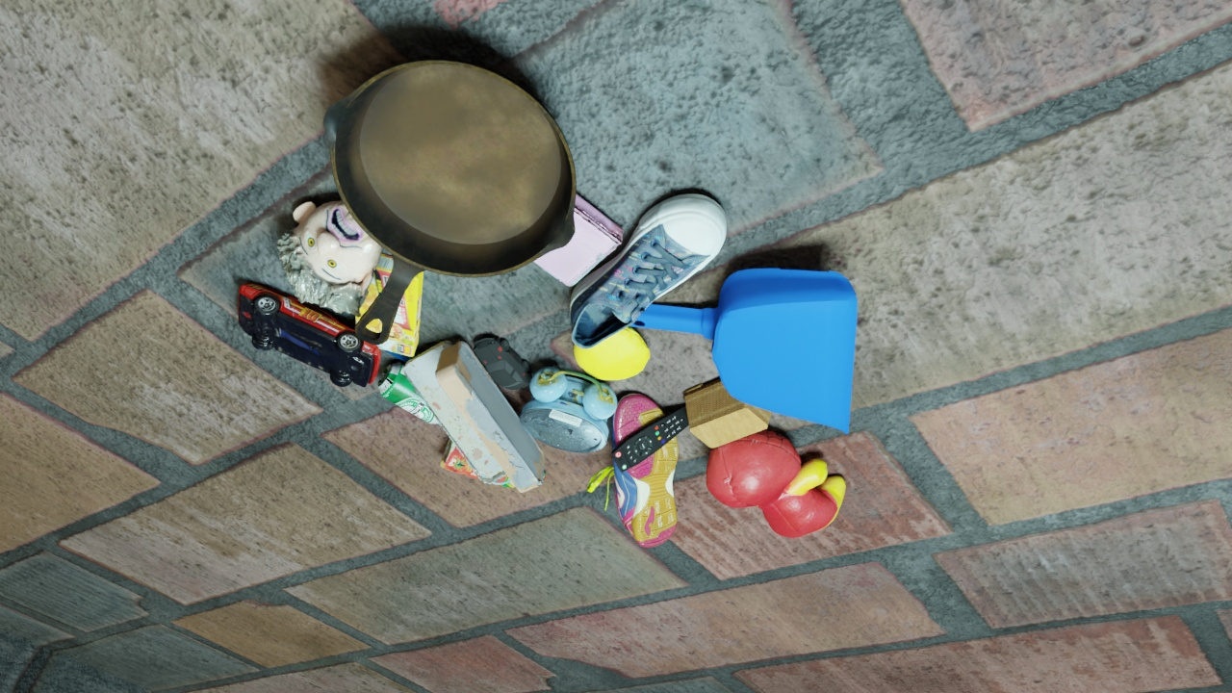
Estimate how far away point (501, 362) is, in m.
1.102
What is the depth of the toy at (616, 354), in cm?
106.8
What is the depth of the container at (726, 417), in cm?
110.4
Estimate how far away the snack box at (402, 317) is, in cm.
107.0
